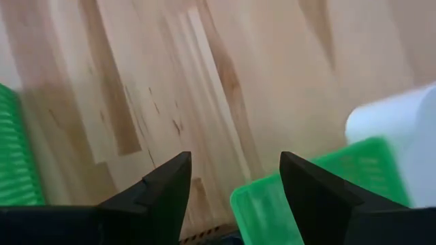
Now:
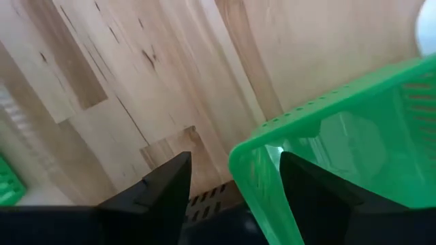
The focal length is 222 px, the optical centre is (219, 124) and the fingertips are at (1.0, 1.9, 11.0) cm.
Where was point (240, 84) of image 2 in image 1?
[236, 150]
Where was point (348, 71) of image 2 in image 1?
[305, 150]
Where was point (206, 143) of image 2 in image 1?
[207, 193]
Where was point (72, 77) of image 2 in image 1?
[119, 132]
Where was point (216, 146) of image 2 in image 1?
[214, 196]
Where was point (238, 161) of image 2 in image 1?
[237, 198]
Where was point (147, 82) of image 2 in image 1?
[172, 143]
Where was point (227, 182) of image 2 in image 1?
[219, 225]
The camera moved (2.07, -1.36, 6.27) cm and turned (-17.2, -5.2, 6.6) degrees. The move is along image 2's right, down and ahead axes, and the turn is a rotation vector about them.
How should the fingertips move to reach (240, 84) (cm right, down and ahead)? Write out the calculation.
Match in image 1: (236, 150)
Lens distortion: small
Corrected for the turn = (236, 150) rotated by (17.2, 5.2, -6.6) degrees = (256, 79)
Shift in x = 256 - 240 = 16 px
Pixels from centre = 256 - 219 = 37 px
Depth = (focal length · move right - pixels from centre · move ahead) / shift = (222 · 2.07 - 37 · 6.27) / 16 = (459.54 - 231.99) / 16 = 227.55 / 16 = 14.2 cm
Right of the camera = (x - centre x) · depth / focal length = (240 - 219) · 14.2 / 222 = 1.3 cm
Down from the camera = (y - centre y) · depth / focal length = (84 - 124) · 14.2 / 222 = -2.6 cm
From the fingertips = (right, down, depth) - fingertips = (1.3, -2.6, 14.2) - (1.0, 1.9, 11.0) = (0.3, -4.5, 3.2) cm
Would the fingertips close on that exact spot? no
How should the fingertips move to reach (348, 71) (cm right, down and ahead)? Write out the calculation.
Match in image 1: (305, 150)
Lens distortion: small
Corrected for the turn = (305, 150) rotated by (17.2, 5.2, -6.6) degrees = (330, 71)
Shift in x = 330 - 348 = -18 px
Pixels from centre = 330 - 219 = 111 px
Depth = (focal length · move right - pixels from centre · move ahead) / shift = (222 · 2.07 - 111 · 6.27) / (-18) = (459.54 - 695.97) / (-18) = -236.43 / (-18) = 13.1 cm
Right of the camera = (x - centre x) · depth / focal length = (348 - 219) · 13.1 / 222 = 7.6 cm
Down from the camera = (y - centre y) · depth / focal length = (71 - 124) · 13.1 / 222 = -3.1 cm
From the fingertips = (right, down, depth) - fingertips = (7.6, -3.1, 13.1) - (1.0, 1.9, 11.0) = (6.6, -5.0, 2.1) cm
Would the fingertips close on that exact spot? no
